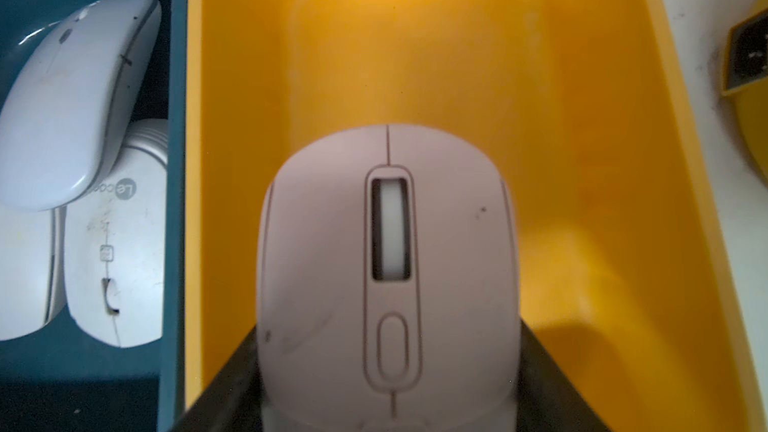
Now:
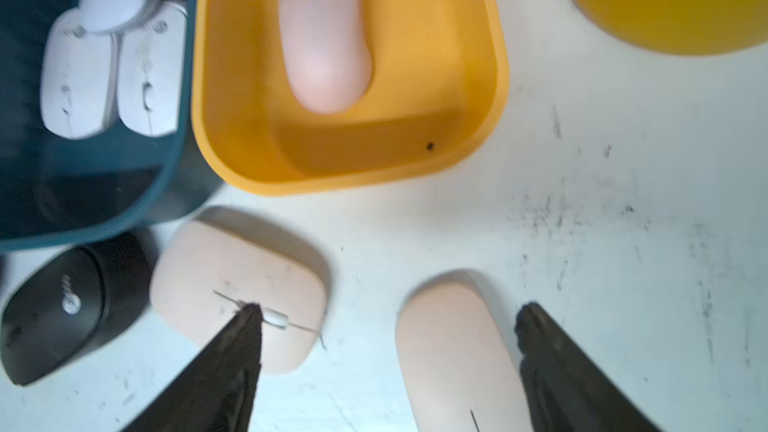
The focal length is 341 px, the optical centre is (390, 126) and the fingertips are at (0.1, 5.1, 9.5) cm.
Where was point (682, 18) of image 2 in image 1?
out of view
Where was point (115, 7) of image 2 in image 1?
[51, 180]
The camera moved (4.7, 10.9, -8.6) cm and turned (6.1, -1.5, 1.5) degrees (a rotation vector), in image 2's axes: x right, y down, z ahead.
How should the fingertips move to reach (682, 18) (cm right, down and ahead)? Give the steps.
Same point in image 1: out of view, so can't triangulate
Depth by eye: about 18.6 cm
Right of the camera: about 16.0 cm
Down from the camera: about -5.5 cm
From the fingertips = (right, down, depth) - fingertips = (16.0, -5.5, 18.6) - (0.1, 5.1, 9.5) = (15.9, -10.6, 9.1) cm
Between the fingers? no
